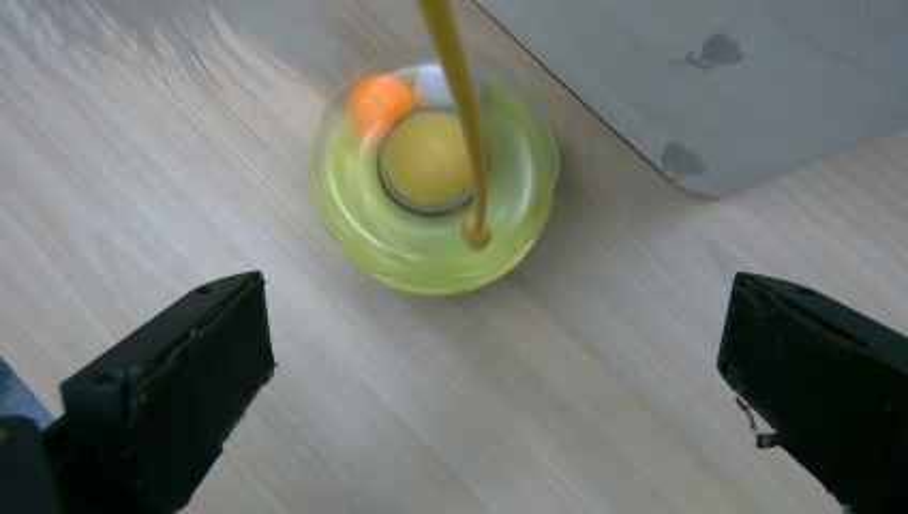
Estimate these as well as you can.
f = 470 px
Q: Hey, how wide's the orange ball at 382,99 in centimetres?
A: Somewhere near 2.3cm.
